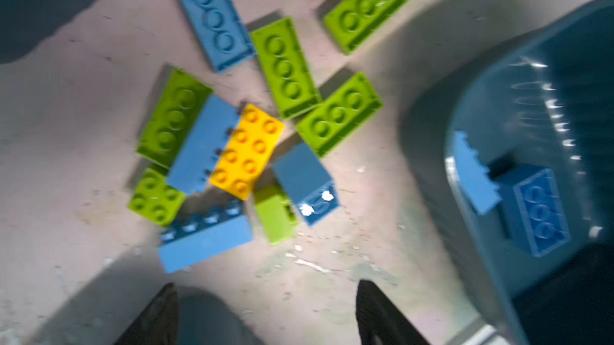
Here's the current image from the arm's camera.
Should the small lime green brick at (278,219) go down or up in the frame in order to reach the yellow brick at (246,155)?
Up.
Would moving the gripper ahead by 30 mm carry its fingertips past the small lime green brick at (278,219)? Write 1 for yes and 0 for no.
0
How should the gripper move laterally to back off from the yellow brick at (246,155): to the right or to the left?
Right.
